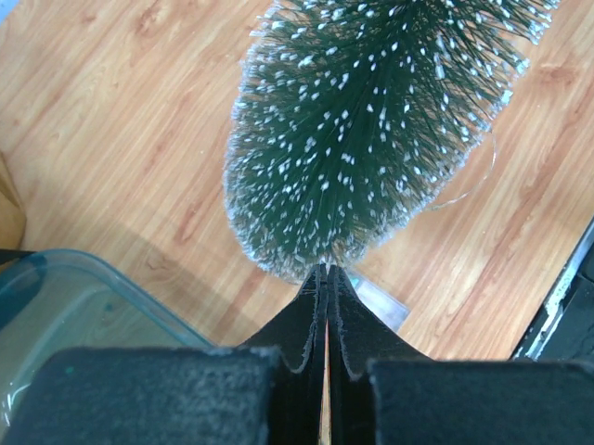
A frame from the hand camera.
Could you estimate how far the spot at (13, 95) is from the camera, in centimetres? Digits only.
50.2
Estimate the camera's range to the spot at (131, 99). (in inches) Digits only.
19.0
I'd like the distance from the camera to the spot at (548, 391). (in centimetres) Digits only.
3.0
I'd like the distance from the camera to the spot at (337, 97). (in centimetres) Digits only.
13.1
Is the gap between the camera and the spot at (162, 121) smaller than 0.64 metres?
Yes
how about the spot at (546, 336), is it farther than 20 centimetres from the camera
Yes
